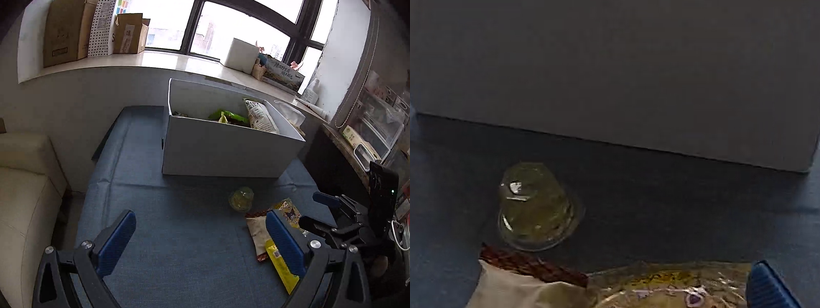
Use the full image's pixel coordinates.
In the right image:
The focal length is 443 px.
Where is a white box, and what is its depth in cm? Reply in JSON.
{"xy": [625, 56], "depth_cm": 21.7}
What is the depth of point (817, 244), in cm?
19.0
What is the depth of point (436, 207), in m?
0.262
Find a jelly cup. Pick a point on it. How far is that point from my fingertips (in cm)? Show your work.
Where the fingertips would meet: at (562, 259), depth ≈ 12.9 cm
Jelly cup: at (536, 207), depth ≈ 21.9 cm
Ahead = object depth − fingertip depth = 21.9 − 12.9 = 9.0 cm
Right of the fingertips ≈ -1.2 cm
Down from the fingertips ≈ -0.2 cm
Distance = √(ahead² + right² + down²) = √(9.0² + (-1.2)² + (-0.2)²) = 9.1 cm
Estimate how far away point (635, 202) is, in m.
0.236
